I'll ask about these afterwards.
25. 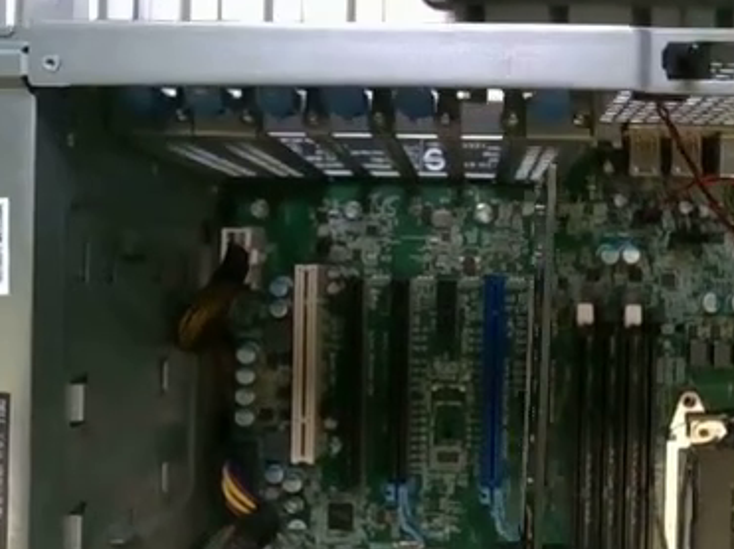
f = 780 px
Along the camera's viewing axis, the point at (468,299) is 35 cm out.
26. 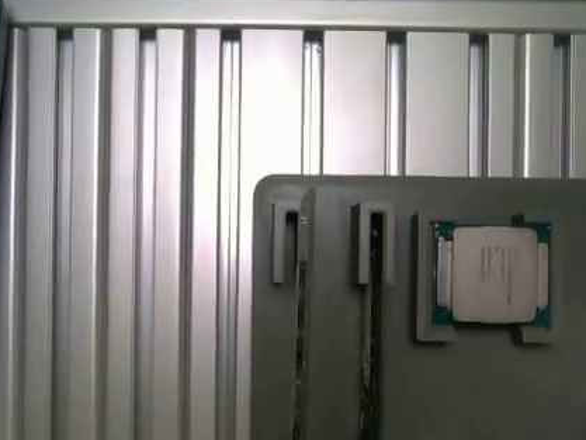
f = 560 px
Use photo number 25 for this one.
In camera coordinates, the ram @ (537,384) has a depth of 34 cm.
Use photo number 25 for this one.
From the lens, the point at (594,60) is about 19 cm away.
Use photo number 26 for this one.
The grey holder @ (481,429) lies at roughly 25 cm from the camera.
